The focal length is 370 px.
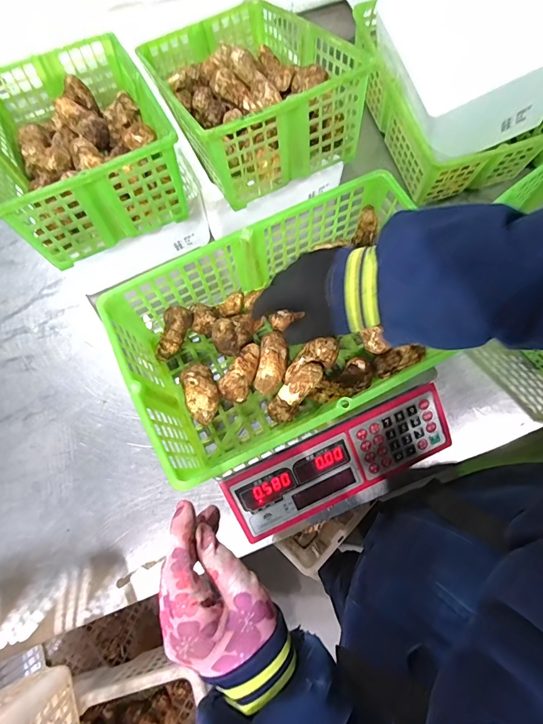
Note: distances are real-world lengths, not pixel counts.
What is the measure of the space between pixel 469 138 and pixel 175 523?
0.66 m

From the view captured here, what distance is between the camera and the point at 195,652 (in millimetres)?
215

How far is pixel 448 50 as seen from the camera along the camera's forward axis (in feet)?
2.92

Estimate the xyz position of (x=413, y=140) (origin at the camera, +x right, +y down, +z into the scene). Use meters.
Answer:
(0.212, -0.326, 0.584)

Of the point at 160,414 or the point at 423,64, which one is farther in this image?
the point at 423,64

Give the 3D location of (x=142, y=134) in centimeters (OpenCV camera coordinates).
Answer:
(-16.1, -28.0, 48.1)

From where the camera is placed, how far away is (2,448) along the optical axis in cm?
52.6

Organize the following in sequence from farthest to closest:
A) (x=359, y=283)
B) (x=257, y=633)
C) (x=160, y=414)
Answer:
(x=160, y=414) > (x=359, y=283) > (x=257, y=633)

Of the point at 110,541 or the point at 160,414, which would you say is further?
the point at 110,541

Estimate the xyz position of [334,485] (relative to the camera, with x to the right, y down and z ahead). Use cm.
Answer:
(8.2, 16.2, 47.3)

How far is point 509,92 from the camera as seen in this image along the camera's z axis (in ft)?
1.68

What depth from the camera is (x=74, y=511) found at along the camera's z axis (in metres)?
0.51

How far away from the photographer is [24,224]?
0.40m

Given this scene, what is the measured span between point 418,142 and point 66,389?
634 mm

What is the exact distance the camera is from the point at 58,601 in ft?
1.56

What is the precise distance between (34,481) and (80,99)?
21.31 inches

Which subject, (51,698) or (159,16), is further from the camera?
(159,16)

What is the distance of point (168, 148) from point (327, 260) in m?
0.22

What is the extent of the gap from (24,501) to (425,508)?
53.0cm

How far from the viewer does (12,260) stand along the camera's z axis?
617mm

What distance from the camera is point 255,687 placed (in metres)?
0.23

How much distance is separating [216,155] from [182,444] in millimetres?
321

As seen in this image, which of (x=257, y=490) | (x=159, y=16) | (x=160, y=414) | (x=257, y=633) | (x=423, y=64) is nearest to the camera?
(x=257, y=633)
